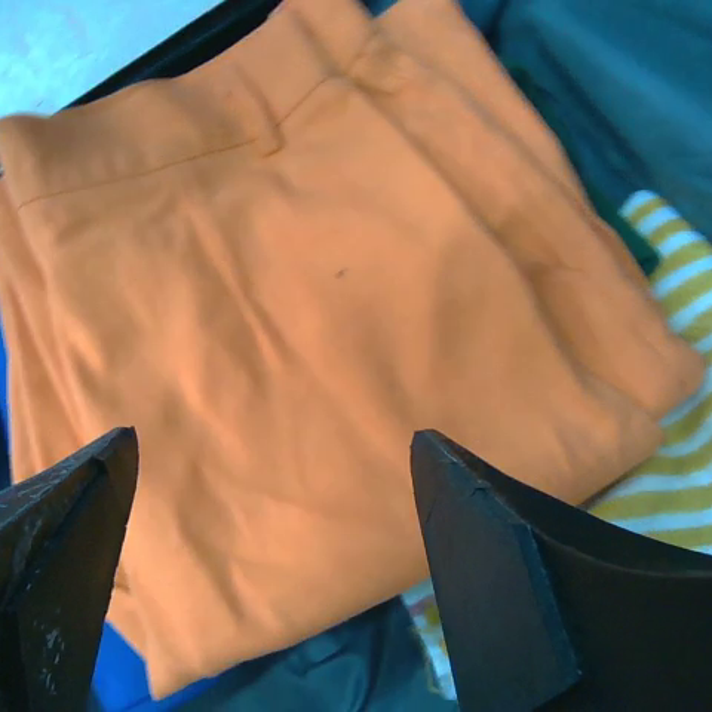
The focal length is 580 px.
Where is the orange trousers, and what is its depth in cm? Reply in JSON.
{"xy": [298, 252], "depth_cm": 27.6}
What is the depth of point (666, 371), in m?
0.227
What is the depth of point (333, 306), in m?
0.269
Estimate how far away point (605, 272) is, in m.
0.235
